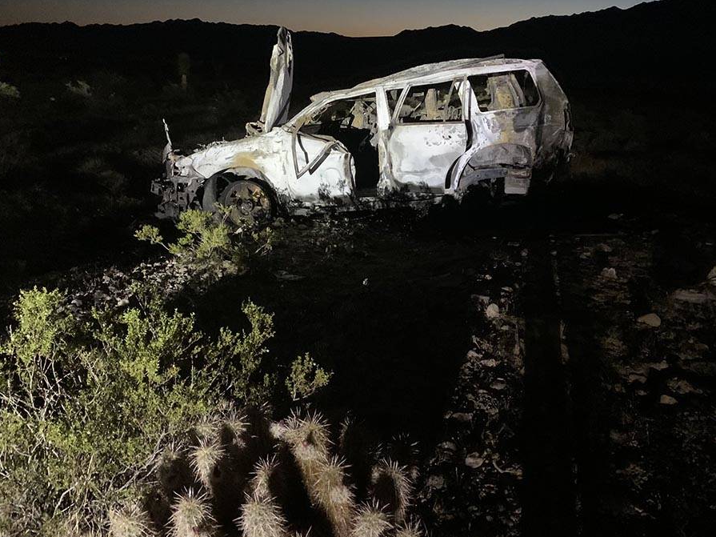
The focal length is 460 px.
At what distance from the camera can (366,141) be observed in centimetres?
709

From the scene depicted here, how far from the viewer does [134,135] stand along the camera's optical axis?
12227 mm

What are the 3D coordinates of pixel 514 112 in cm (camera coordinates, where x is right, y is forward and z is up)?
(195, 560, 194)

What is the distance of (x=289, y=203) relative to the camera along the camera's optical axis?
20.1 feet

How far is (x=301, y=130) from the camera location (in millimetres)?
6345

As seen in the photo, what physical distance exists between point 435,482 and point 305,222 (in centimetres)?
451

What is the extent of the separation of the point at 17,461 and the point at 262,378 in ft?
4.64

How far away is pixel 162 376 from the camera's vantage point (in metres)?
2.59

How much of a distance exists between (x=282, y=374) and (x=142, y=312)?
1559 mm

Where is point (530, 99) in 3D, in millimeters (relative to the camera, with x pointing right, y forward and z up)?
(2245, 5832, 2185)

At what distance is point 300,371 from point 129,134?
1158cm

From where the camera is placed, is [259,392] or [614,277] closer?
[259,392]

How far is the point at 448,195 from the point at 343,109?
281 cm

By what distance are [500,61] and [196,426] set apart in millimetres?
5366

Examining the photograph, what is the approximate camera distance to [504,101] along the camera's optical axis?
587 cm

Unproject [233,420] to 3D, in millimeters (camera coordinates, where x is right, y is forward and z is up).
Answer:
(-614, 2344, -758)

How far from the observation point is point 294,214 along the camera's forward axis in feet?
20.2

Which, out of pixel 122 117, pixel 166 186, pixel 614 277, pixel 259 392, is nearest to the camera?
pixel 259 392

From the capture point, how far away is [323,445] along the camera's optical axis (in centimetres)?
220

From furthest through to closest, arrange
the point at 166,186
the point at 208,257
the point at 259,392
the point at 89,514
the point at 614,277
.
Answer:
the point at 166,186 → the point at 208,257 → the point at 614,277 → the point at 259,392 → the point at 89,514

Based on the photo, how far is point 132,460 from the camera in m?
2.40

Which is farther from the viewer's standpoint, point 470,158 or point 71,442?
point 470,158

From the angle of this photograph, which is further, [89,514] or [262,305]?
[262,305]
